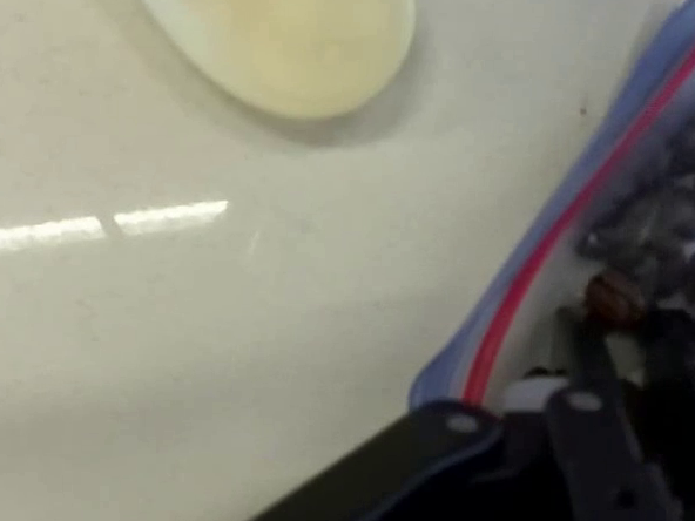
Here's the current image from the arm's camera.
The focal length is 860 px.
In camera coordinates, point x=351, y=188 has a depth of 16 cm.
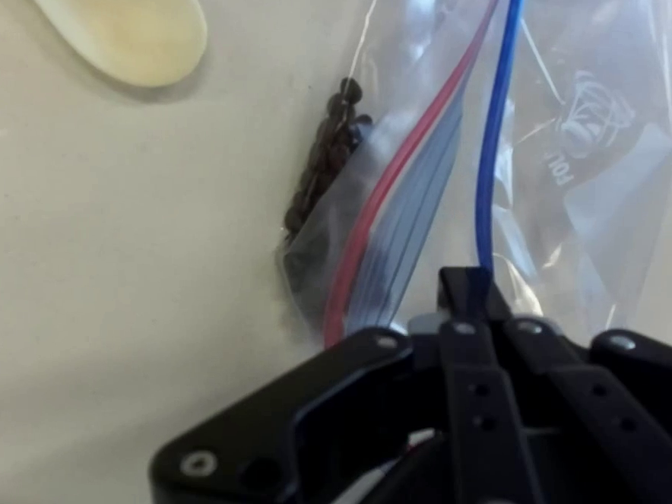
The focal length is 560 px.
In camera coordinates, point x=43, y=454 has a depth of 20 cm.
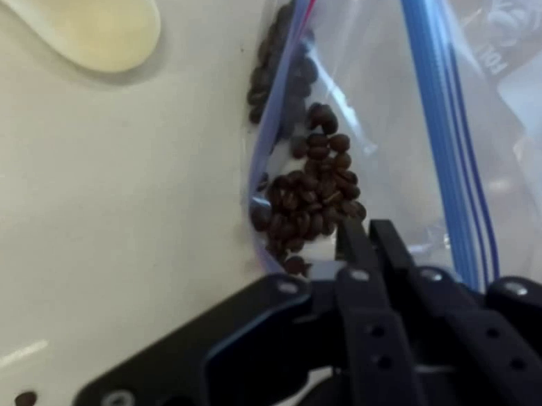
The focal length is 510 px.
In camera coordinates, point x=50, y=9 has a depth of 18 cm.
